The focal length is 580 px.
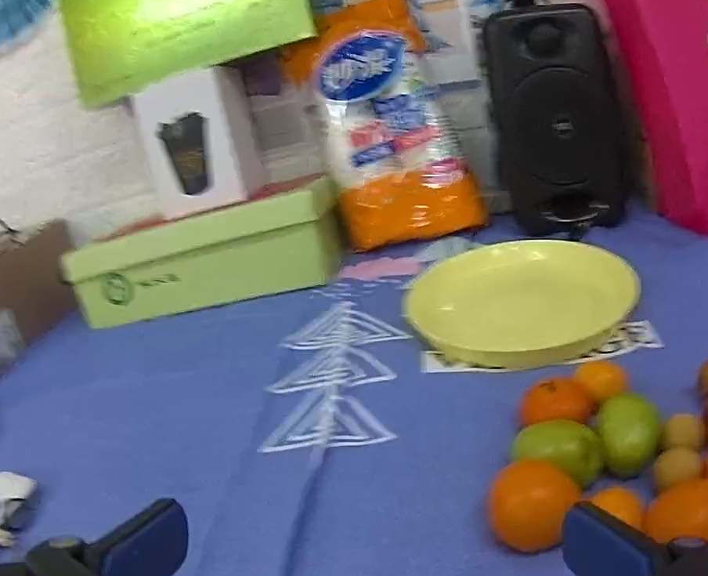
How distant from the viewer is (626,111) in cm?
57.4

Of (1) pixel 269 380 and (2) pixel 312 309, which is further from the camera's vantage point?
(2) pixel 312 309

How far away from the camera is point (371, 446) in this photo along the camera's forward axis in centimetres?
34.1

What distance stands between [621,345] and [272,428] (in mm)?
248

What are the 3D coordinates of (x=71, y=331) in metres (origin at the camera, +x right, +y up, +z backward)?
(-0.329, -0.043, -0.622)

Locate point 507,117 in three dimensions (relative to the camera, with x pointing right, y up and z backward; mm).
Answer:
(146, 168, -536)

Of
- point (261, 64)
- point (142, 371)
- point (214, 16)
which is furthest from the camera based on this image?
point (261, 64)

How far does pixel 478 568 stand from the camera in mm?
240

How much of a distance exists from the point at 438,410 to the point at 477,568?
13.0cm

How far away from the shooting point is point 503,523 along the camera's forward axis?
0.786 ft

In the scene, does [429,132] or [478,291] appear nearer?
[478,291]

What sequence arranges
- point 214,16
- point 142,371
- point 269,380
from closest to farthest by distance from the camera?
point 269,380
point 142,371
point 214,16

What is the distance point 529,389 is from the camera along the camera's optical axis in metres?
0.326

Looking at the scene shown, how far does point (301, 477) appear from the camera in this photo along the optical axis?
322 millimetres

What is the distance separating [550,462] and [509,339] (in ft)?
0.522

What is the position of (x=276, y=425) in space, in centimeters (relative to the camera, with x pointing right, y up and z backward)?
(-5.2, -9.0, -37.7)

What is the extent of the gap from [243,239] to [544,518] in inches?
15.97

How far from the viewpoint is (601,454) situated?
268 mm

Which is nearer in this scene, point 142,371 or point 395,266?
point 142,371

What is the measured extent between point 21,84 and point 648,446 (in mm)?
805

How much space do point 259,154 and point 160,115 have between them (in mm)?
148

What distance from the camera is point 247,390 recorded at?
1.390 feet

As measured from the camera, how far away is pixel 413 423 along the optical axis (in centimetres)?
35.2
